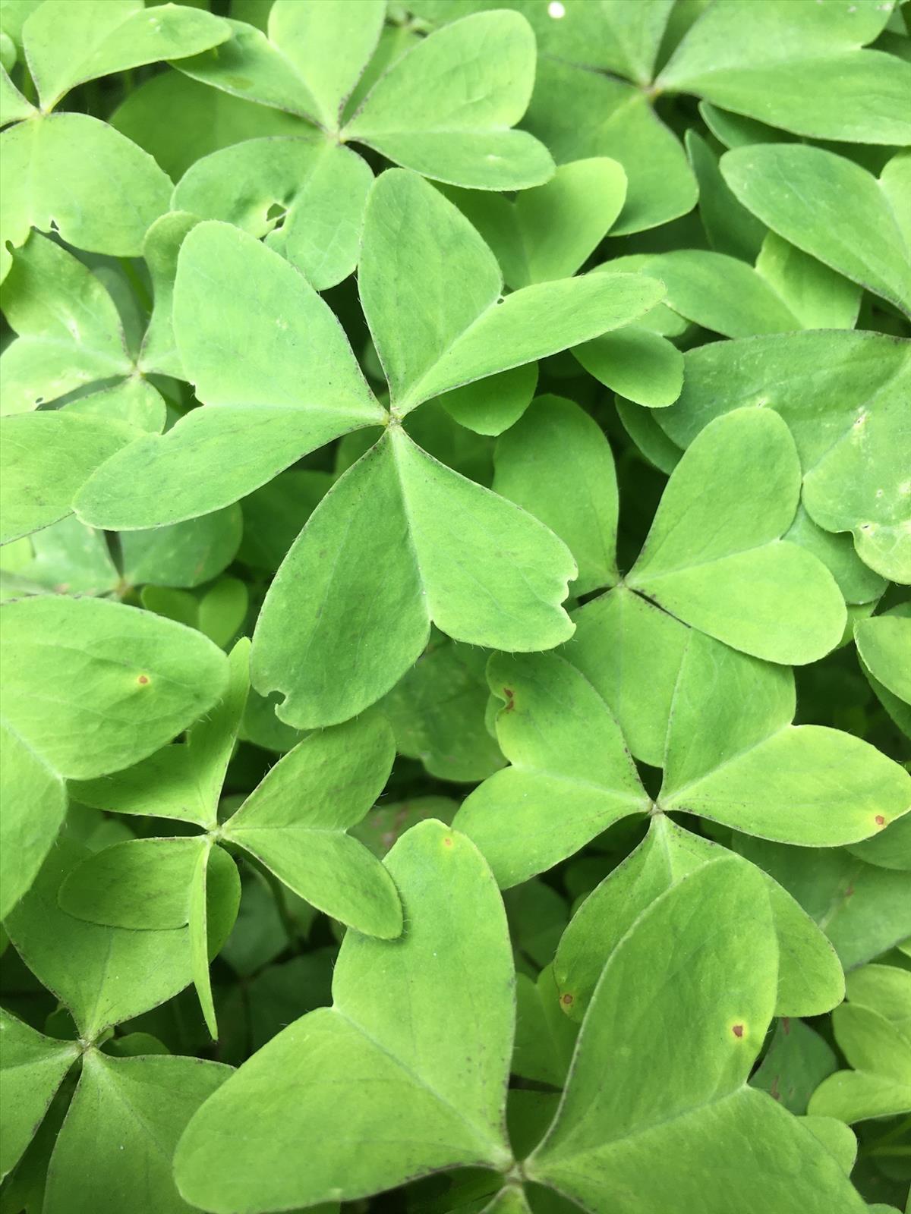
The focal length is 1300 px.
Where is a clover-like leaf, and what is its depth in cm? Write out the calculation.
Position in the image: (401, 583)
Edge pixels: (253, 655), (534, 520)
Apparent size = √((534 − 253)² + (655 − 520)²) = 312 px
Real size ≈ 2.4 cm
Distance = focal length × real size ÷ apparent size = 1300 × 2.4 ÷ 312 = 10.0 cm
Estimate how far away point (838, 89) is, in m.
0.118
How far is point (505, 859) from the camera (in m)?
0.103
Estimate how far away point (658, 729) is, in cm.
10.8
